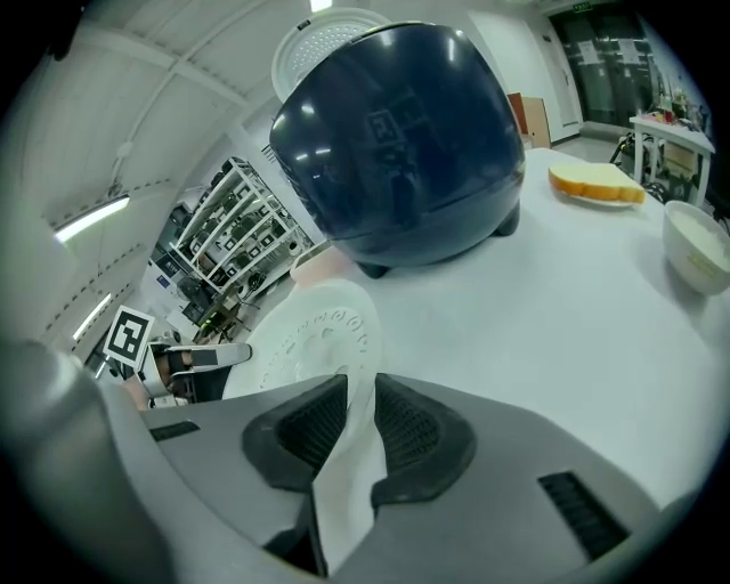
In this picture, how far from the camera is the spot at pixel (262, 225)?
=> 2.480 m
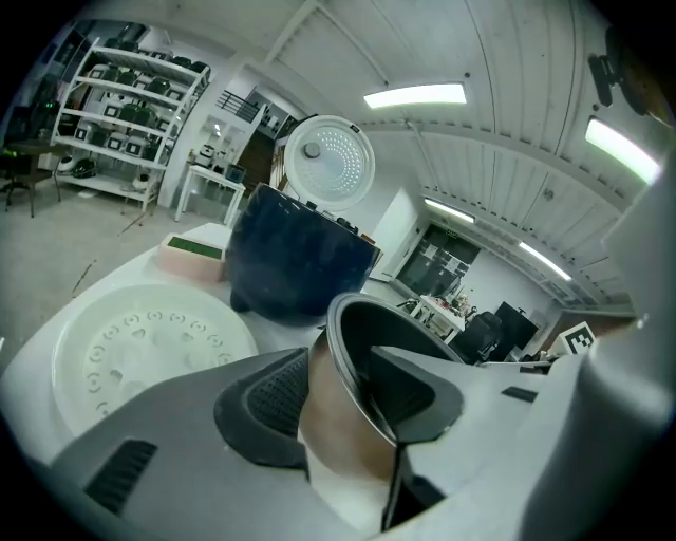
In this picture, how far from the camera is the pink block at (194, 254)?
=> 0.232 m
